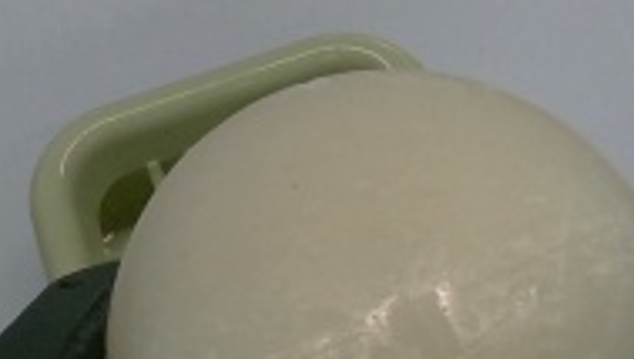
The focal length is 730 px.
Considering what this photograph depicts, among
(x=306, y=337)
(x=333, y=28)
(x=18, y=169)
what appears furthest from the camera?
(x=333, y=28)

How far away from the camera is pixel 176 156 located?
0.16 meters

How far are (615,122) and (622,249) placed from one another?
12.8 centimetres

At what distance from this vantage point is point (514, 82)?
0.634 ft

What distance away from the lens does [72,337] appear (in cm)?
7.5

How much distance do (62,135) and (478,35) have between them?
0.368ft

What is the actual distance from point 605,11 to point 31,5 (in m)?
0.16

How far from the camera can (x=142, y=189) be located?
159 millimetres

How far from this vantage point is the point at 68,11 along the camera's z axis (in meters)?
0.20

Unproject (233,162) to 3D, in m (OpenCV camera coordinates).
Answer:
(-0.009, -0.002, 0.075)

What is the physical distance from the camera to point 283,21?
0.662 ft

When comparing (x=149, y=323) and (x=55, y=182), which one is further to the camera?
(x=55, y=182)

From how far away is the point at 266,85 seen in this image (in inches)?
6.15

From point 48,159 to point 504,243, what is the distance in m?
0.10

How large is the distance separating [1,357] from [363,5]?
0.508ft

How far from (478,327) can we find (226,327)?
22 mm

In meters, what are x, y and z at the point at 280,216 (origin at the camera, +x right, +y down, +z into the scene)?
(-0.004, 0.004, 0.069)

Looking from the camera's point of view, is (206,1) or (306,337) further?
(206,1)

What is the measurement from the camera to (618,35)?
0.20 meters

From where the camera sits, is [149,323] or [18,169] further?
[18,169]

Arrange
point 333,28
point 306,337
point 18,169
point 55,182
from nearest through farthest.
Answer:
point 306,337, point 55,182, point 18,169, point 333,28

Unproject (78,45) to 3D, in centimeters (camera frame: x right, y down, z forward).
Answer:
(-6.3, -3.5, 19.7)

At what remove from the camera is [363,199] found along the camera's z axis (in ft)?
0.23
